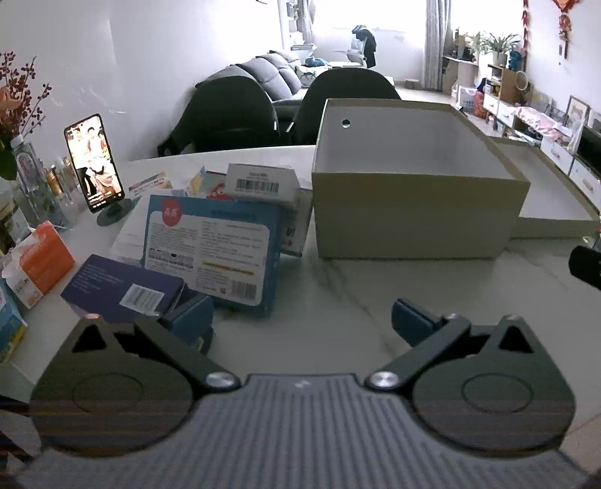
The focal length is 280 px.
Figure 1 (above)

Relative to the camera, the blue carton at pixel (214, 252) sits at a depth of 28.0 cm.
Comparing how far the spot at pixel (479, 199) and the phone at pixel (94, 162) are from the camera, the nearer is the spot at pixel (479, 199).
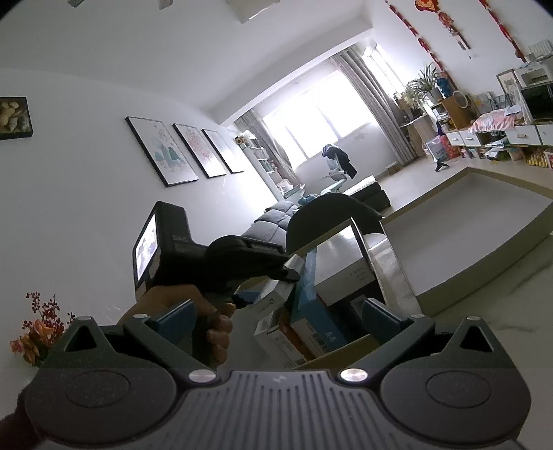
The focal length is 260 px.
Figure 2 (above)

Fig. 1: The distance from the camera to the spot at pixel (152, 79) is 92.7 cm.
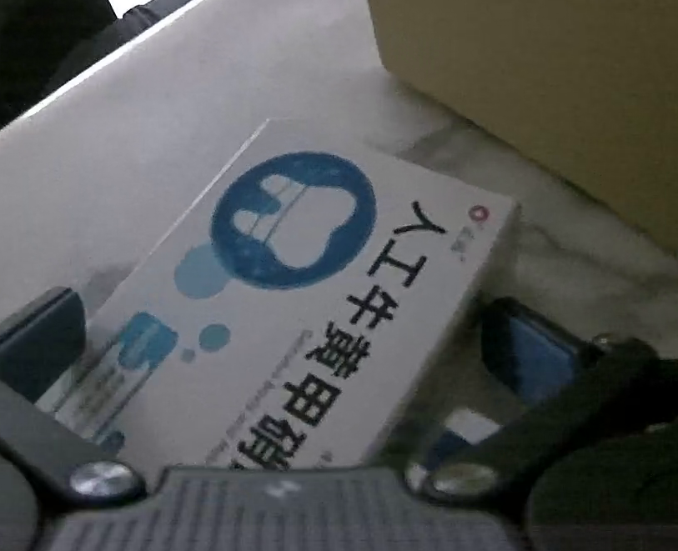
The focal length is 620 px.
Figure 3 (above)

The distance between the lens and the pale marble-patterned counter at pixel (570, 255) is 17.6 cm.
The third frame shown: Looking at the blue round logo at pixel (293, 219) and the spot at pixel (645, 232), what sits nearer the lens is the blue round logo at pixel (293, 219).
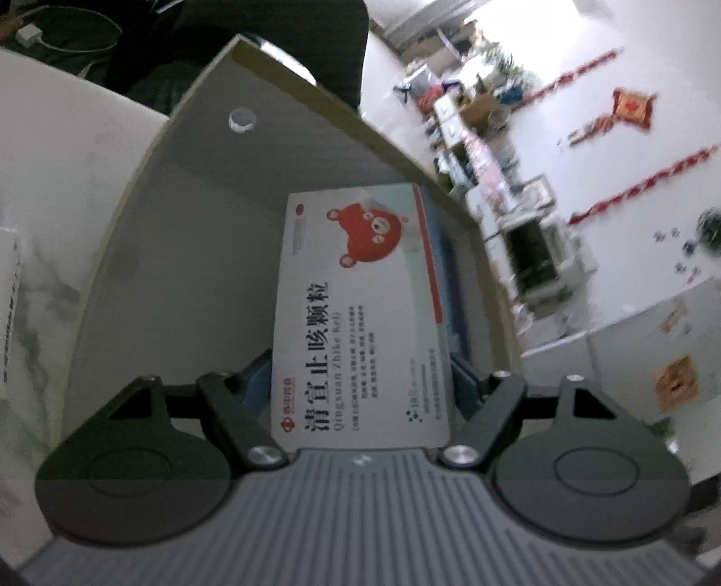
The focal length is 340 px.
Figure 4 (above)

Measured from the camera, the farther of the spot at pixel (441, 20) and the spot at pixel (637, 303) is the spot at pixel (441, 20).
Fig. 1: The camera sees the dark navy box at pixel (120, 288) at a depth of 20.8 cm.
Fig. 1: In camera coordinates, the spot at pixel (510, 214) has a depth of 25.2 cm.
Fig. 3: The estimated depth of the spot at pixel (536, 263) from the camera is 17.7 cm.
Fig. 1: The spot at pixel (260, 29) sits 223.7 cm from the camera.
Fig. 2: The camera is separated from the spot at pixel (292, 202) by 354.2 cm.
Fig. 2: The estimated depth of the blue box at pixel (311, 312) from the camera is 26.8 cm.
